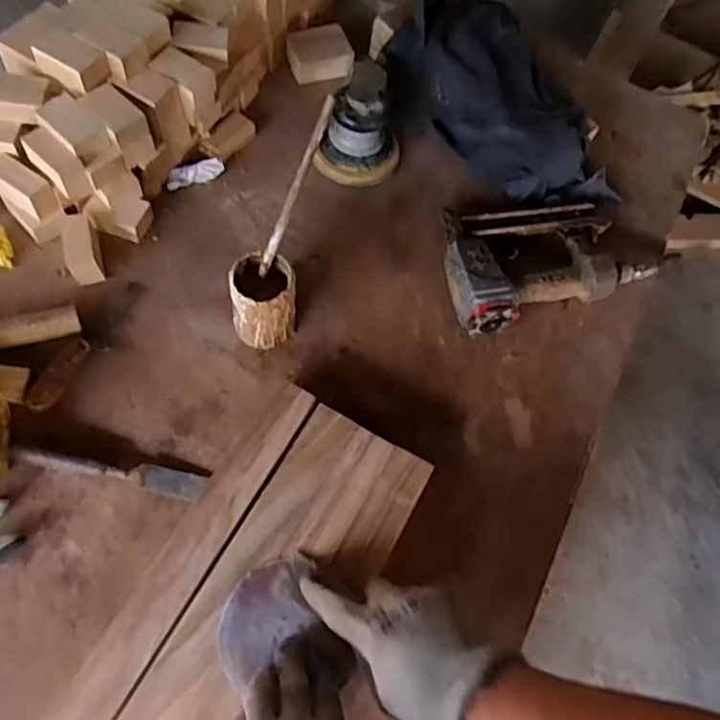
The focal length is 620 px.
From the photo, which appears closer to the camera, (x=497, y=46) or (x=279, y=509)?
(x=279, y=509)

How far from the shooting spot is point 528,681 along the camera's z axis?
0.413 metres

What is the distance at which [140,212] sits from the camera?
27.40 inches

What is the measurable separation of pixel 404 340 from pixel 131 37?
434mm

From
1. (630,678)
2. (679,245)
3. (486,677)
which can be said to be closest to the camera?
(486,677)

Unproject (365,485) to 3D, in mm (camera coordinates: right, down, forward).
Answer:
(5, 118, 581)

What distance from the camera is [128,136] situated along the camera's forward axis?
65.9cm

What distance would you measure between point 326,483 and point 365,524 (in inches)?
2.01

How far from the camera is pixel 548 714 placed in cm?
38.5

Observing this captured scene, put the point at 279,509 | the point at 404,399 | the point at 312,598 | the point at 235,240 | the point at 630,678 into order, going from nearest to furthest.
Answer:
1. the point at 312,598
2. the point at 279,509
3. the point at 404,399
4. the point at 235,240
5. the point at 630,678

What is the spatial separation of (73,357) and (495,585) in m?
0.469

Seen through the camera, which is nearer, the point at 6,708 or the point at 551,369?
the point at 6,708

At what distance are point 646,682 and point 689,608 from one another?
19.7cm

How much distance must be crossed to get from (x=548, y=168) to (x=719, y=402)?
1158 mm

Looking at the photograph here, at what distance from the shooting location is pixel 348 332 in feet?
2.279

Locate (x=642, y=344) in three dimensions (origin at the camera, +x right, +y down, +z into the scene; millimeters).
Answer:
(699, -39, 1535)

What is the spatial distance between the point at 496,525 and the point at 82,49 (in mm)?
638

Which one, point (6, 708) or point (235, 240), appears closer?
point (6, 708)

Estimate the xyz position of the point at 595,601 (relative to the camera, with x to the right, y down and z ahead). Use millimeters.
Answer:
(500, 515, 1322)

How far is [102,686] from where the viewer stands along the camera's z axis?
48.2 cm

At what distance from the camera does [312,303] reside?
70.1cm

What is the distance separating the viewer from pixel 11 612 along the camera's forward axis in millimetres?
535

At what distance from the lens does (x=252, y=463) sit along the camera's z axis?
0.580 meters
